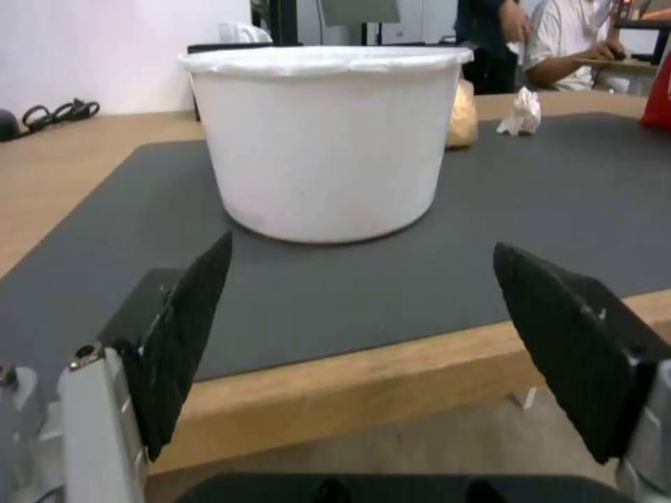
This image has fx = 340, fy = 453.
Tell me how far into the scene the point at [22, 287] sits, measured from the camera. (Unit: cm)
Approx. 21.3 centimetres
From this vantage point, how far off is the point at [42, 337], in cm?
Approx. 17.8 centimetres
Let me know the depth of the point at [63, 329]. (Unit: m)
Approx. 0.183 metres
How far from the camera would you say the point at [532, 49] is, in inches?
Approx. 71.5 inches
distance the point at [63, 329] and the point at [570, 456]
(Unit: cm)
Approx. 128.0 centimetres
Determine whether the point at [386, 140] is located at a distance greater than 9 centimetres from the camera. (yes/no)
Yes
